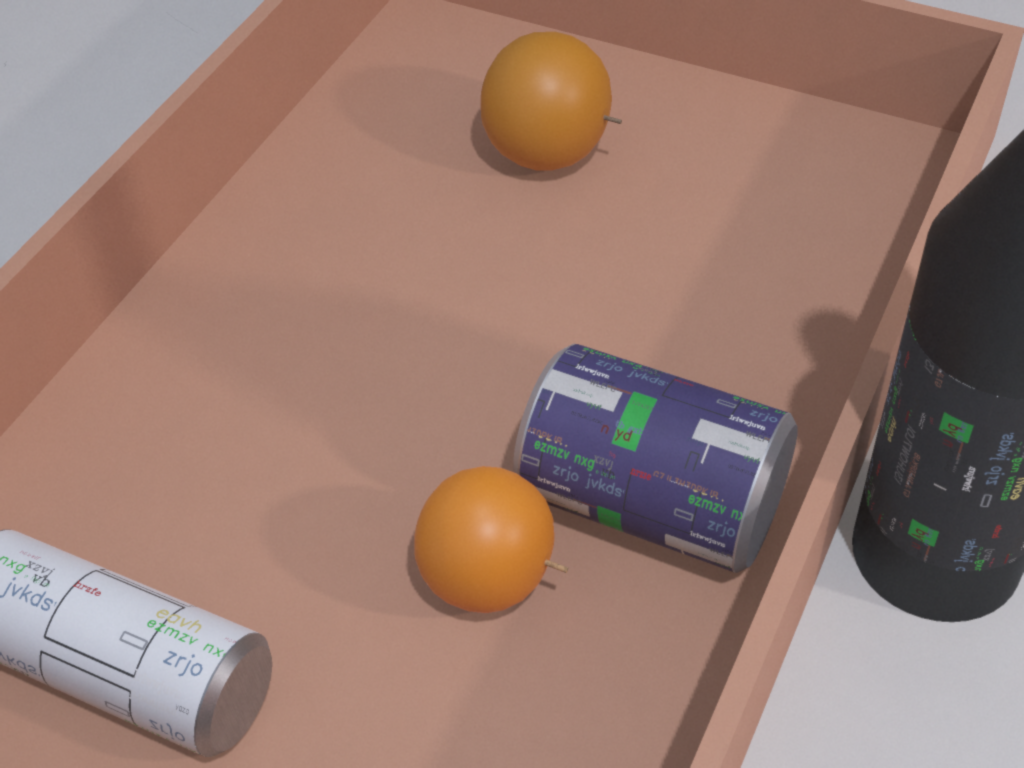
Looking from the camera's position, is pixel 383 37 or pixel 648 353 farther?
pixel 383 37

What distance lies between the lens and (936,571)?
623mm

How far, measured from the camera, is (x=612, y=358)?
0.662m

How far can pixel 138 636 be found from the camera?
59.0cm

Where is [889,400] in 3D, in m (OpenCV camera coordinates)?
(0.153, 0.007, 0.598)

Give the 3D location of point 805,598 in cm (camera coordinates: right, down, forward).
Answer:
(12.7, 9.3, 64.1)

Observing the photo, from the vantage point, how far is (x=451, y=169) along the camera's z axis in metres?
0.853

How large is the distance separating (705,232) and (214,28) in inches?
14.27

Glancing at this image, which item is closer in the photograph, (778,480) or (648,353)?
(778,480)

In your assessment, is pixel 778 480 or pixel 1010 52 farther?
pixel 1010 52

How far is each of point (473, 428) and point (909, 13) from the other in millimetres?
345

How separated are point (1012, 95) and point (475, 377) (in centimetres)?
38.9

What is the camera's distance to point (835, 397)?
732 mm

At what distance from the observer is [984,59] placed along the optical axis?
0.821 m

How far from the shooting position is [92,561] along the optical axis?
2.227 ft

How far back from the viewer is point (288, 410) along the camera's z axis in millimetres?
736

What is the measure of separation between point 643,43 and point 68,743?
540 mm

